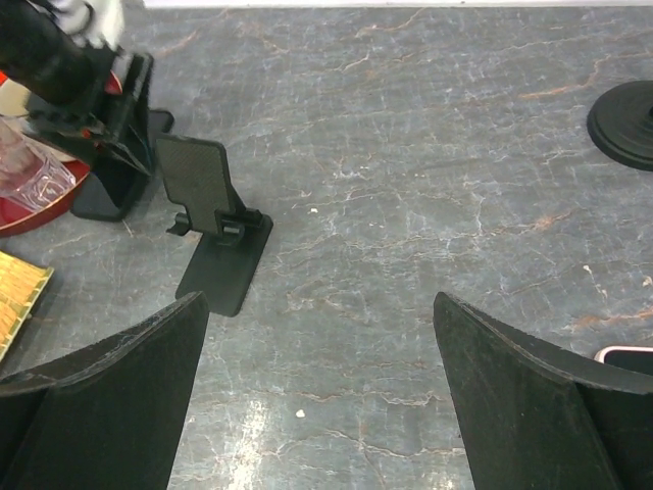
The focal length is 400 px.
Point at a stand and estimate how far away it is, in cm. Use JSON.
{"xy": [235, 230], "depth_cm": 36.2}
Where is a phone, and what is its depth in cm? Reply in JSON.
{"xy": [636, 359], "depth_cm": 31.1}
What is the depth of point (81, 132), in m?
0.35
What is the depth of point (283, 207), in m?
0.44
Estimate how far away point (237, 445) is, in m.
0.34
